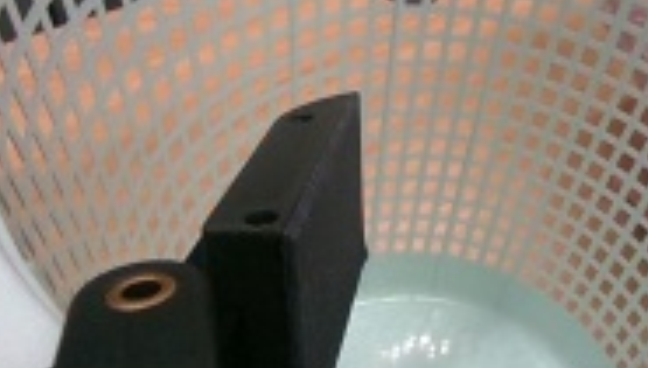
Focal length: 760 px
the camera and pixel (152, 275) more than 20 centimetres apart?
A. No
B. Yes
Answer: A
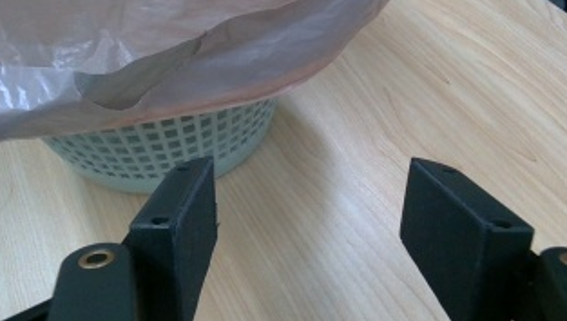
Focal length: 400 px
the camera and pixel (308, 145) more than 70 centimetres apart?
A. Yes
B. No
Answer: B
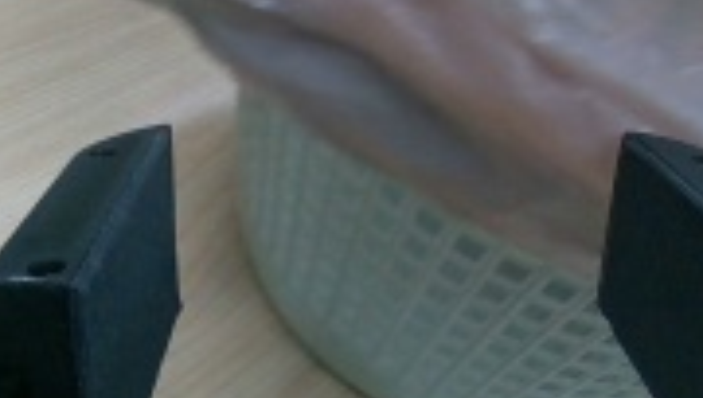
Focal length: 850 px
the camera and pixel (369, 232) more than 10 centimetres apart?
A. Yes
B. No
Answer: A
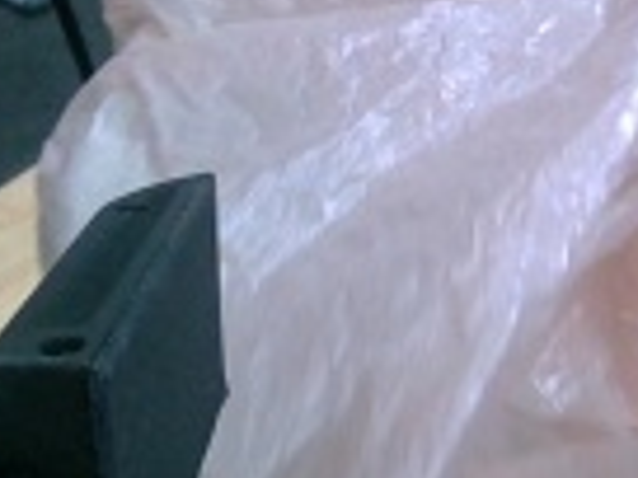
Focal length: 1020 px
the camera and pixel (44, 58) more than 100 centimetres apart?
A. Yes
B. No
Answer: A
